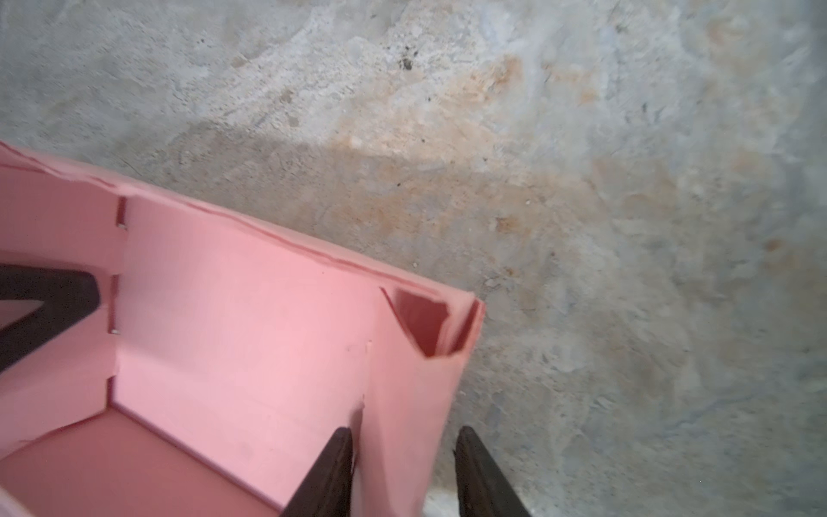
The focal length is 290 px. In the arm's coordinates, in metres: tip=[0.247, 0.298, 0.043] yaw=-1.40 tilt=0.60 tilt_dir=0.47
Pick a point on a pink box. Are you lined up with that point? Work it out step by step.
Pink box: at (254, 338)
Where the gripper would land, going straight down: (409, 411)
Gap right in the picture ≈ -0.058 m
Gap up in the picture ≈ 0.030 m
Picture right, in the arm's axes = (cos(yaw), sin(yaw)) = (cos(-1.40), sin(-1.40)) = (0.170, -0.985)
Picture up, in the arm's axes = (-sin(yaw), cos(yaw)) = (0.985, 0.170)
Move = gap right × picture right + gap up × picture up = -0.058 × (0.170, -0.985) + 0.030 × (0.985, 0.170) = (0.020, 0.062) m
New position = tip + move = (0.247, 0.298) + (0.020, 0.062) = (0.267, 0.360) m
Distance to move = √(0.020² + 0.062²) = 0.065 m
Lined up (within 0.02 m)? 0.065 ≥ 0.02, so no
